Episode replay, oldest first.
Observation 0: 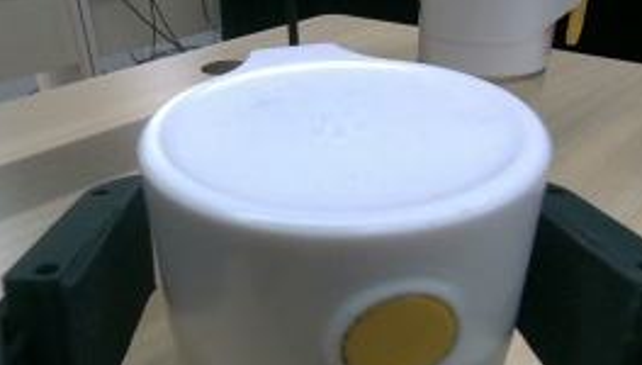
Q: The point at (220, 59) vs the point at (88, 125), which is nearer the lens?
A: the point at (88, 125)
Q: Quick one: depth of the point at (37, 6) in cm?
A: 121.2 cm
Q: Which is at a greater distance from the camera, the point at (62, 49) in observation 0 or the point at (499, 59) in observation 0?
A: the point at (62, 49) in observation 0
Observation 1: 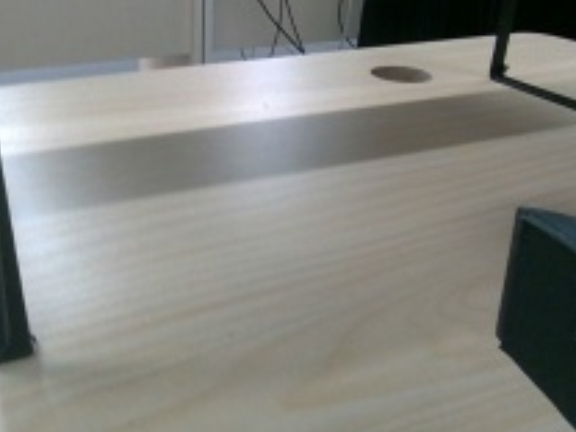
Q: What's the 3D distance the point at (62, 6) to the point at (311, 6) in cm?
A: 62.1 cm
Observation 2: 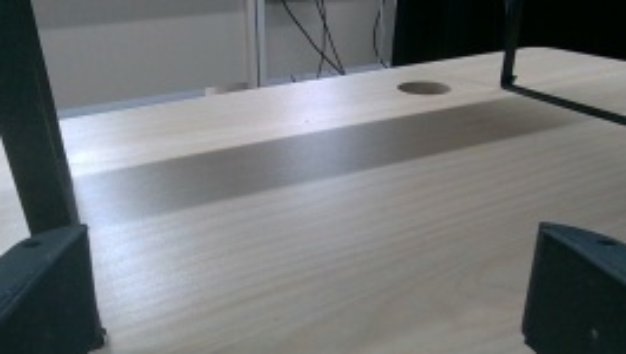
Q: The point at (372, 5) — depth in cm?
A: 154.5 cm
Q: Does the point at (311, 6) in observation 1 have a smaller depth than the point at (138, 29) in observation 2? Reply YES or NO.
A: NO
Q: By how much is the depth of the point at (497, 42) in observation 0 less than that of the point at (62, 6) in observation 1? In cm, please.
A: 99.6 cm
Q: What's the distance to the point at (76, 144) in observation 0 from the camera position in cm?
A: 34.0 cm
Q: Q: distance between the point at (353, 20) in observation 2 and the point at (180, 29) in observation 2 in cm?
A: 51.0 cm
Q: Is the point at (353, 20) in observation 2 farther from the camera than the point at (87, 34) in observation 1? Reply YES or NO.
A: YES
